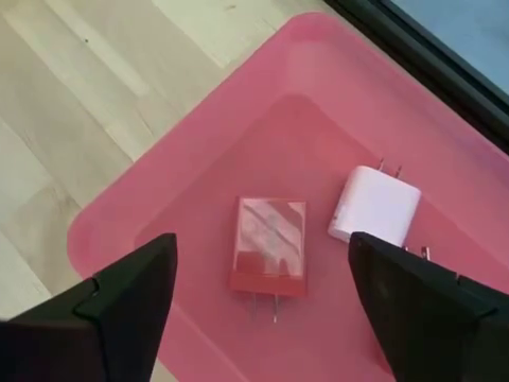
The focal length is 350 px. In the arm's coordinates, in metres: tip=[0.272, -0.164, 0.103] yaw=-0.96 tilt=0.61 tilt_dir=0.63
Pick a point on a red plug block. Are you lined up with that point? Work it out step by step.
Red plug block: at (268, 246)
Going straight down, the gripper lands at: (256, 263)
Error right in the picture ≈ 0.007 m
Error up in the picture ≈ 0.008 m
Picture right, in the arm's axes = (cos(yaw), sin(yaw)) = (cos(-0.96), sin(-0.96)) = (0.574, -0.819)
Picture up, in the arm's axes = (-sin(yaw), cos(yaw)) = (0.819, 0.574)
Move = error right × picture right + error up × picture up = 0.007 × (0.574, -0.819) + 0.008 × (0.819, 0.574) = (0.011, -0.001) m
Target = tip + move = (0.272, -0.164) + (0.011, -0.001) = (0.283, -0.165) m
Distance to move = √(0.011² + (-0.001)²) = 0.011 m
Lined up (within 0.02 m)? 0.011 < 0.02, so yes
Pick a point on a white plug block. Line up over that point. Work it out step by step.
White plug block: at (374, 205)
Going straight down, the gripper lands at: (256, 263)
Error right in the picture ≈ 0.070 m
Error up in the picture ≈ 0.033 m
Picture right, in the arm's axes = (cos(yaw), sin(yaw)) = (cos(-0.96), sin(-0.96)) = (0.574, -0.819)
Picture up, in the arm's axes = (-sin(yaw), cos(yaw)) = (0.819, 0.574)
Move = error right × picture right + error up × picture up = 0.070 × (0.574, -0.819) + 0.033 × (0.819, 0.574) = (0.067, -0.038) m
Target = tip + move = (0.272, -0.164) + (0.067, -0.038) = (0.339, -0.202) m
Distance to move = √(0.067² + (-0.038)²) = 0.077 m
Lined up already (within 0.02 m)? 0.077 ≥ 0.02, so no
